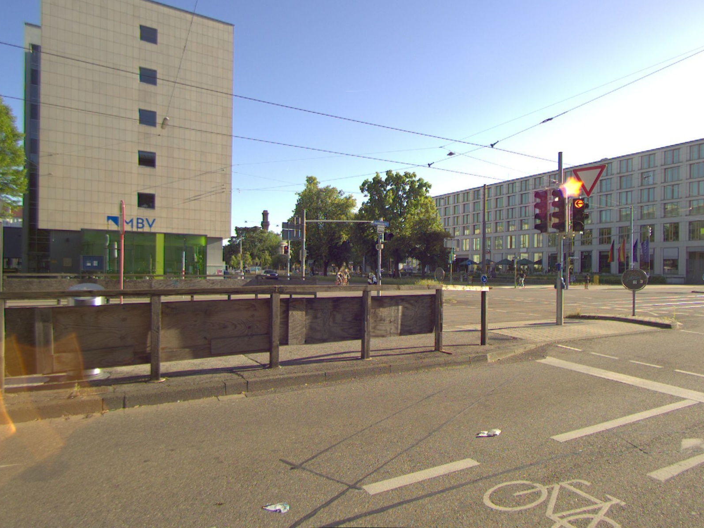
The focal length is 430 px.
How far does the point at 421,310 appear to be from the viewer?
7.11 metres

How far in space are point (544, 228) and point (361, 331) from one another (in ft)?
23.0

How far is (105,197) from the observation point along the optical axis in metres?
34.9

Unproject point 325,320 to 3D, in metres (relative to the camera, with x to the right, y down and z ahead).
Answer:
(-0.38, 0.78, 6.23)

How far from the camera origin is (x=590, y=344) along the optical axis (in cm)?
832

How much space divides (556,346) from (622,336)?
2264mm

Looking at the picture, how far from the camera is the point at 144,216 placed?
32424 millimetres

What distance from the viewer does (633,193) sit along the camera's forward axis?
78297 millimetres

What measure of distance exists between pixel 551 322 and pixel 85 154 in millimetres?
36047

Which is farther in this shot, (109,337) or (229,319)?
(229,319)

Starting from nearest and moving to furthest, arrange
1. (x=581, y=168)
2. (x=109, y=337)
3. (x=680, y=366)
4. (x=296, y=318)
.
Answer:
(x=109, y=337), (x=296, y=318), (x=680, y=366), (x=581, y=168)

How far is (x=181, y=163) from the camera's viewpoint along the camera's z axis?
1478 inches

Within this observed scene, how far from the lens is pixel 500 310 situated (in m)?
14.9

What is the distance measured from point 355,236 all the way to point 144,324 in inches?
2614

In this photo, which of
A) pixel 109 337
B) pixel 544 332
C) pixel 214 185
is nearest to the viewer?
pixel 109 337

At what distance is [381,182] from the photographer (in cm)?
6669

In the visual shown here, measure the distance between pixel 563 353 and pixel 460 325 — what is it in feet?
9.97

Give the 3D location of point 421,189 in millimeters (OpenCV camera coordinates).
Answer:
(10637, -10996, 66143)

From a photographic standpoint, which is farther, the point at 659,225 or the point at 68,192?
the point at 659,225

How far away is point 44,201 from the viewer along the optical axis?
33.0 m

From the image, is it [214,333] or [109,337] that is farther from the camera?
[214,333]

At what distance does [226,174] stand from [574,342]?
118 feet

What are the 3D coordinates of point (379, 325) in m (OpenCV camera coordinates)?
(0.43, 0.92, 6.67)
